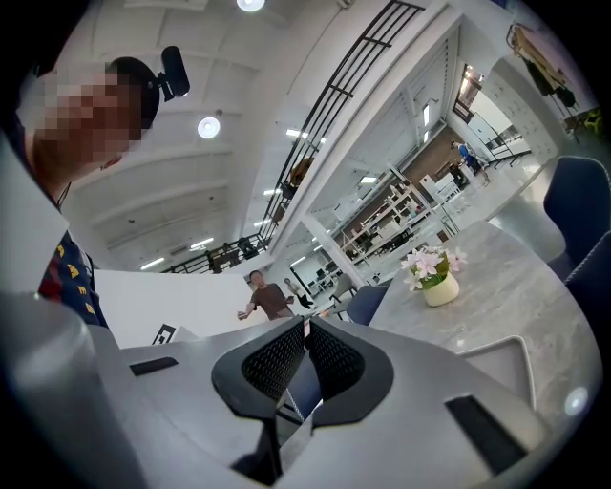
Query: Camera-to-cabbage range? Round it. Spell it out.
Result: no cabbage in this image
Query: Identify whichever of pixel (252, 264) and pixel (192, 280) lies farther from the camera.
Result: pixel (252, 264)
Query: Give the pixel coordinates of the flowers.
Result: (430, 272)
